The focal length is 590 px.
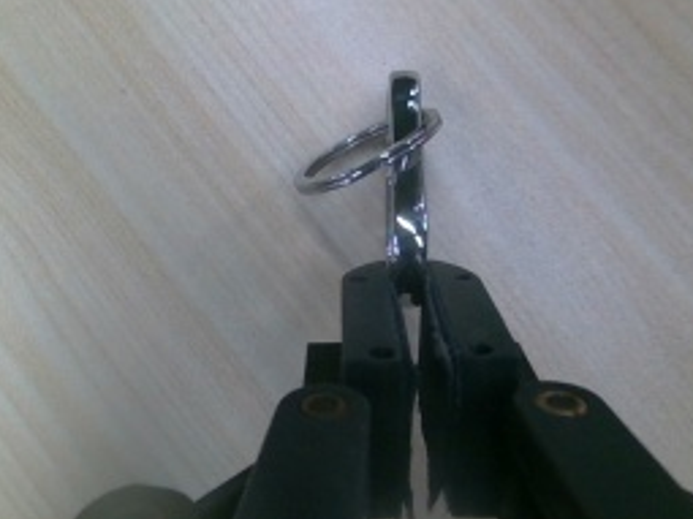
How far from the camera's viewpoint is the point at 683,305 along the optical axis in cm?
12.6

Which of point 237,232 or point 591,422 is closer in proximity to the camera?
point 591,422

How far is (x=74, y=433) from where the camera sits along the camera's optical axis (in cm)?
13.1

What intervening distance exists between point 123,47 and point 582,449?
12.1cm

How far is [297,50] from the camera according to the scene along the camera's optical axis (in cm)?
12.9

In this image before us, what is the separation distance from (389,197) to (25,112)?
0.282 ft

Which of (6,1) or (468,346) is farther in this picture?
(6,1)

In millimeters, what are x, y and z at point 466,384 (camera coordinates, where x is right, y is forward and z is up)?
(16, 77, -17)

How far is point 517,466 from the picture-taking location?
0.07m

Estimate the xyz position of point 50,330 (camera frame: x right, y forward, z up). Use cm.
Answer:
(-6.6, 13.1, -1.6)

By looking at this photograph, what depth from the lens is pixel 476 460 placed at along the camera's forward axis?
7.9 centimetres

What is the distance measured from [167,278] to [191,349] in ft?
0.05

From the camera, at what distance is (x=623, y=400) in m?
0.13

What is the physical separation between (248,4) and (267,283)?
0.06 meters

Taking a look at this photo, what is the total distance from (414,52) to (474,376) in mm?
79

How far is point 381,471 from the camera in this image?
80 millimetres

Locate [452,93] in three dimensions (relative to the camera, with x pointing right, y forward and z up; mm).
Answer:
(23, 128, 36)

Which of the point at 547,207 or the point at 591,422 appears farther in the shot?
the point at 547,207

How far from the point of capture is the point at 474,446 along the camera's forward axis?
0.258 feet

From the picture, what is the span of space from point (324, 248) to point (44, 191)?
63mm

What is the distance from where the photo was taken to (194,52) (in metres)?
0.13
